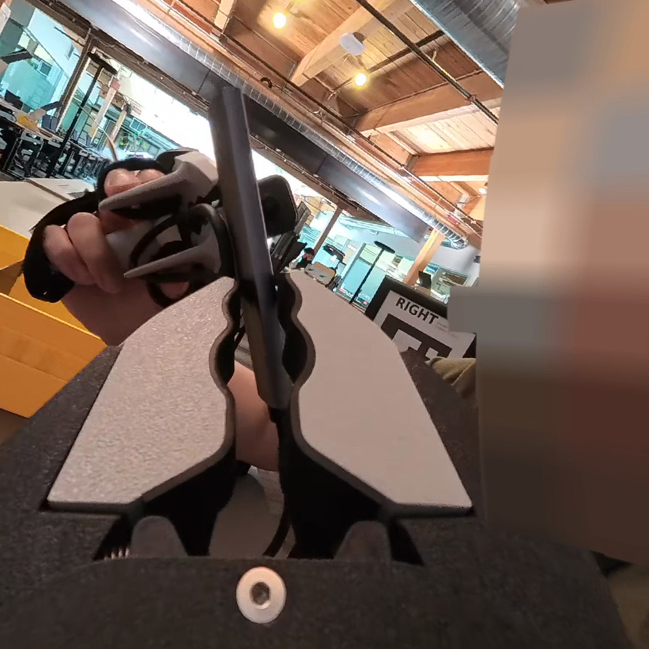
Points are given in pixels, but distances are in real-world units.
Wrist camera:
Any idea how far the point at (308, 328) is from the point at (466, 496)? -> 4.8 cm.
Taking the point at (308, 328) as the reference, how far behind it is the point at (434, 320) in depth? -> 74.8 cm.
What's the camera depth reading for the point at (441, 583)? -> 5.5 cm.
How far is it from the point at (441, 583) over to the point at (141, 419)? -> 5.3 cm.
